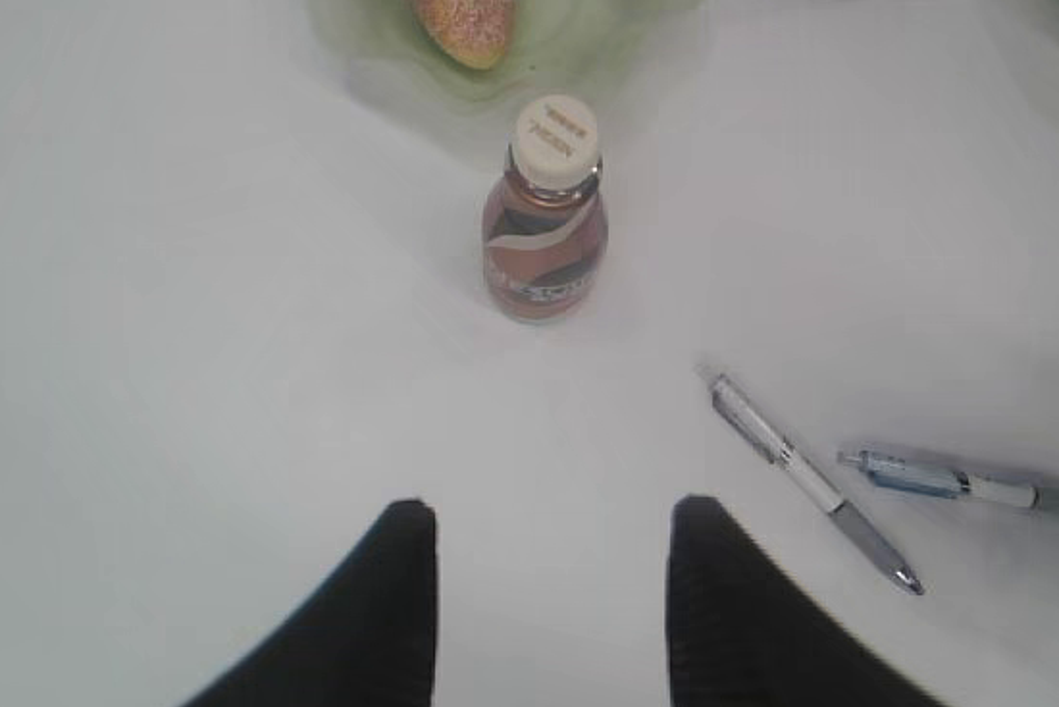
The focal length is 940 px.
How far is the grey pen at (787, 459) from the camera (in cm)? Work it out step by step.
Real size ≈ 14.7 cm
Opposite edges: (700, 372), (922, 594)
Apparent size = sqrt((922 - 700)^2 + (594 - 372)^2) = 314 px
Depth = focal length * real size / apparent size = 940 * 14.7 / 314 = 44.0 cm
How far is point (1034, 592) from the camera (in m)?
0.460
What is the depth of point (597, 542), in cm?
45.8
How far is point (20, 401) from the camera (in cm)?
46.6
